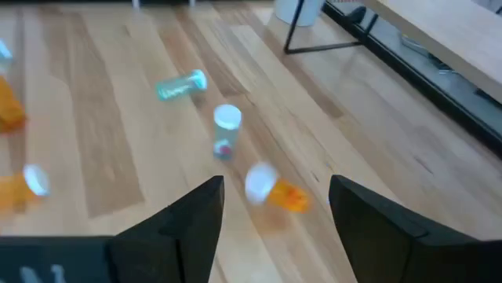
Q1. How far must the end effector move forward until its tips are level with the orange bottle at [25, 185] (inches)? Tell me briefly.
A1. Approximately 3.6 inches.

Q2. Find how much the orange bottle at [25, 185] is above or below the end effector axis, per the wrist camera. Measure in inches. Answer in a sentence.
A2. I'd say 2.1 inches down.

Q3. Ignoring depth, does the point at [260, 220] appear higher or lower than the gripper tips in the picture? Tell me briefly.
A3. In the picture, the point at [260, 220] appears lower than the gripper tips.

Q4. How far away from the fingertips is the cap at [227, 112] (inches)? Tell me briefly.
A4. 6.0 inches from the fingertips.

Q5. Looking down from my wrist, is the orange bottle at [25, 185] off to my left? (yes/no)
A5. yes

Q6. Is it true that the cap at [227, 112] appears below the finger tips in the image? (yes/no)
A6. No.

